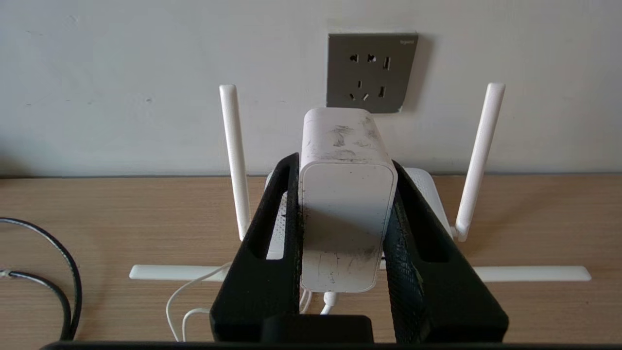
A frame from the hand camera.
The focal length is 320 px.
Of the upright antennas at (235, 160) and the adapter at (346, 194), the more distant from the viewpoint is the upright antennas.
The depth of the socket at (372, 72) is 29.1 cm.
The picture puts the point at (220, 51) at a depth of 31.5 cm.
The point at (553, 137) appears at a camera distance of 40.6 cm.
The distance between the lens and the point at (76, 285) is 30.8 cm.
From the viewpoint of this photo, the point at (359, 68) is 28.7 cm away.
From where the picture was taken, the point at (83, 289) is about 31.9 cm away.
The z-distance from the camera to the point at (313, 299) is 32.6 cm.
